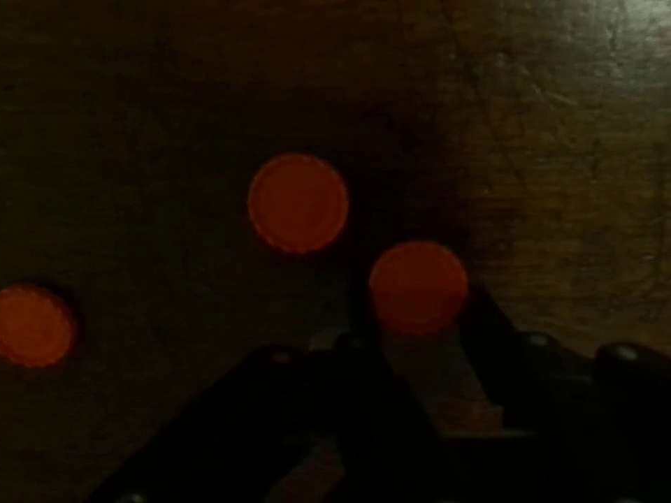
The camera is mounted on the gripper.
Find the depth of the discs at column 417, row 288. approx. 15.1 cm
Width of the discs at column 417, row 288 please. approx. 2.9 cm
